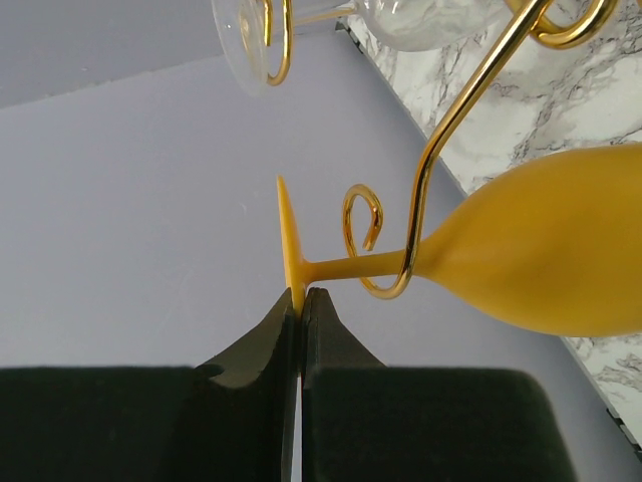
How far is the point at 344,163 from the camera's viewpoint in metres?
0.537

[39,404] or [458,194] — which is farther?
[458,194]

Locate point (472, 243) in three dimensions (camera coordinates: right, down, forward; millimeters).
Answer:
(51, -1, 135)

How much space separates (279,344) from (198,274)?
1.228 ft

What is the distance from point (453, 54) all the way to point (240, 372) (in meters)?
0.459

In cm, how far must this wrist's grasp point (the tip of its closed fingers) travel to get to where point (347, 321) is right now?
31.1

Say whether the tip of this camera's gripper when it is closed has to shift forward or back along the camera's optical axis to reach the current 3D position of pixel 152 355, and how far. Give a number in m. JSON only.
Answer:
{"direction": "forward", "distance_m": 0.249}

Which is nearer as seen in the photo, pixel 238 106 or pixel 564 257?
pixel 564 257

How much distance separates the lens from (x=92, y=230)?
43.8 centimetres

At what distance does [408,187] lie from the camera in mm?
540

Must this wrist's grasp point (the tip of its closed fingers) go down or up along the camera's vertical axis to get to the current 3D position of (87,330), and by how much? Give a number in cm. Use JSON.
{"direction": "down", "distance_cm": 6.7}

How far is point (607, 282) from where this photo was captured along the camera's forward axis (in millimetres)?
118

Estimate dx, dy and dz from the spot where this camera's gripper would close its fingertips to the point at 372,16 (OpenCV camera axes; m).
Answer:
(0.036, -0.157, 0.086)

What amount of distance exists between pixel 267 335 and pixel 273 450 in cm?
3.6

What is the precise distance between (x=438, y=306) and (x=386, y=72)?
0.326 metres

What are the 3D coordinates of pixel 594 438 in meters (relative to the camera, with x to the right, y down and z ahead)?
(0.312, 0.222, 0.450)

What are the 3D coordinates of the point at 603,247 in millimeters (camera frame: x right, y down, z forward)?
(83, 0, 116)

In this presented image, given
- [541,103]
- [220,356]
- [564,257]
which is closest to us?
[220,356]

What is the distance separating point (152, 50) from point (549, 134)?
491 millimetres

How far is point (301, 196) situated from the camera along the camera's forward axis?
1.655 ft

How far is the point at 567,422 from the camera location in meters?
0.452

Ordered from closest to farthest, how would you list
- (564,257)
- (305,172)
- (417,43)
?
(564,257) → (417,43) → (305,172)

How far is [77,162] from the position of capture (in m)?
0.467

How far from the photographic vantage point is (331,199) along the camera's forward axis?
1.675ft

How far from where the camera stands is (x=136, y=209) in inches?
17.99

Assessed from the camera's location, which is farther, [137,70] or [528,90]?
[137,70]

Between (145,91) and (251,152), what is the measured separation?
16.7 cm
